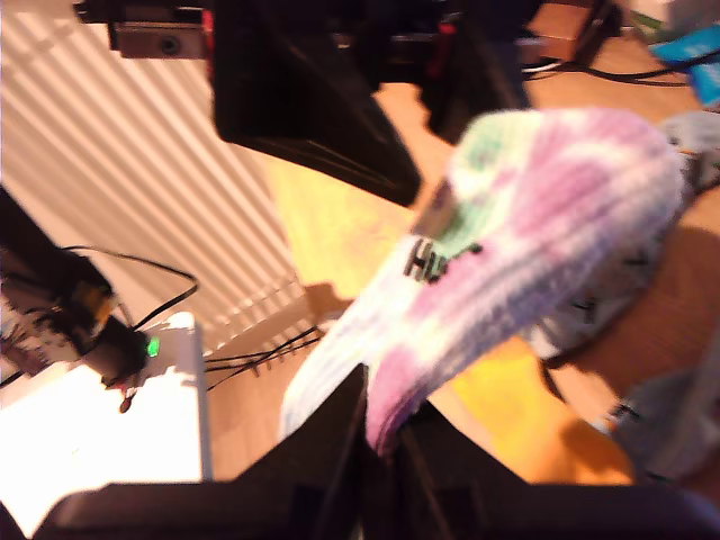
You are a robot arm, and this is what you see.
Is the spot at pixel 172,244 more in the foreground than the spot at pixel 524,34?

No.

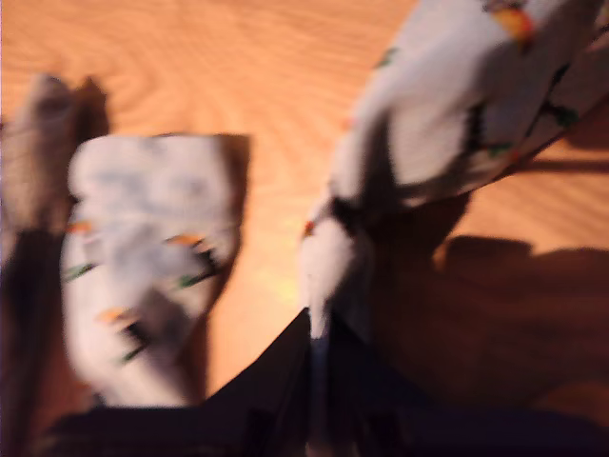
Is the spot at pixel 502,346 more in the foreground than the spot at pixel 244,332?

Yes.

